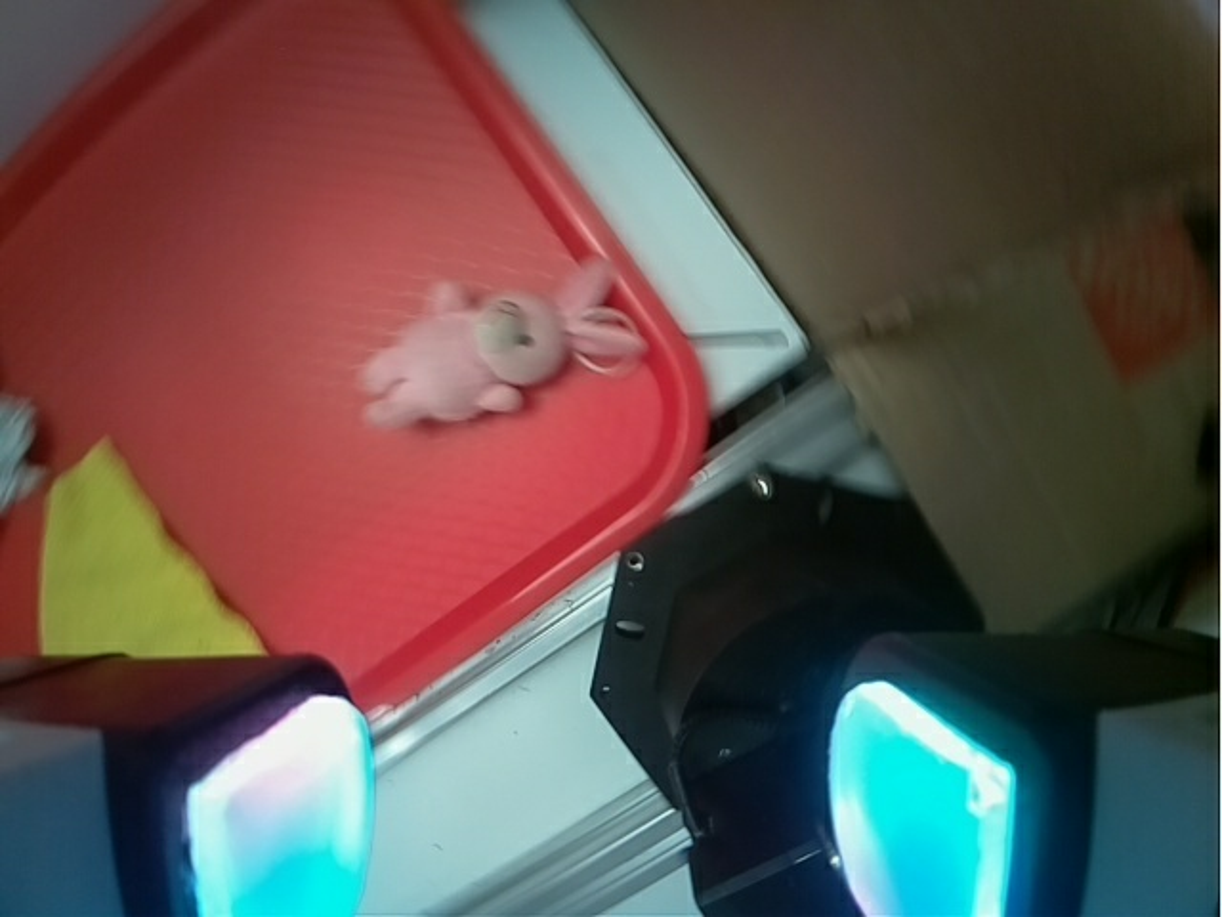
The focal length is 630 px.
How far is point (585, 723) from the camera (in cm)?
28.5
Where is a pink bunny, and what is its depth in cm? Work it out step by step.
Pixel: (464, 362)
Endpoints: (365, 365), (629, 324)
Size in the image = √((629 - 365)² + (365 - 324)²) = 267 px
Physical size ≈ 10.7 cm
Depth = focal length × physical size / size in the image = 630 × 10.7 / 267 = 25.2 cm
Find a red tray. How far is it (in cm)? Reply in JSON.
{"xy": [252, 195], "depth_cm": 26.7}
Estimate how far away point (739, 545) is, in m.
0.255
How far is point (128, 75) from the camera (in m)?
0.259
